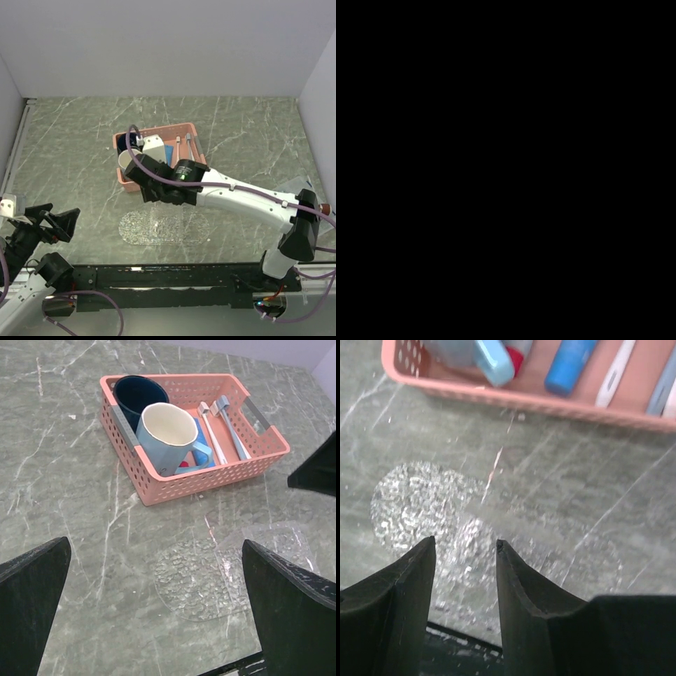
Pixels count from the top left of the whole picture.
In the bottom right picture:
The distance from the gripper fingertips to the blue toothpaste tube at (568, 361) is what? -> 22.9 cm
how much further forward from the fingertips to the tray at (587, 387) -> 21.2 cm
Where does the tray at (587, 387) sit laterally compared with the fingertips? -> right: 12.0 cm
